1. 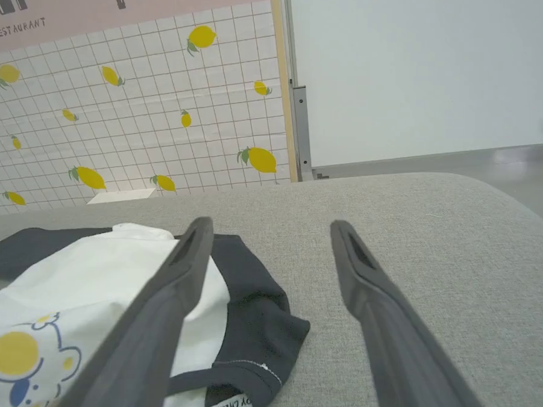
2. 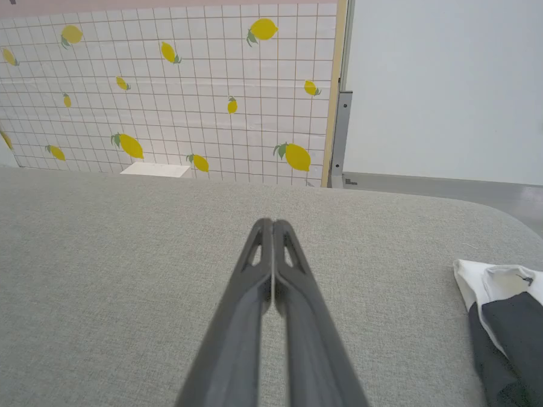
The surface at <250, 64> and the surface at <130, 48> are 35.2 cm apart.
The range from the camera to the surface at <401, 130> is 97.2 cm.
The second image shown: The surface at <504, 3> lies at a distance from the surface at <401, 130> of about 40.3 cm.
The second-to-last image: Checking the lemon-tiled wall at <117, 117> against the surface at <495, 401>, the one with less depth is the surface at <495, 401>.
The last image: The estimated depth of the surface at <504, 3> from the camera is 75.3 cm.
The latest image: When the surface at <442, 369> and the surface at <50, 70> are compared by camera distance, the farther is the surface at <50, 70>.
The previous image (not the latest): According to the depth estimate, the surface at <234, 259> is 27.0 cm from the camera.
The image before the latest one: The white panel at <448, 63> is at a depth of 87.5 cm.
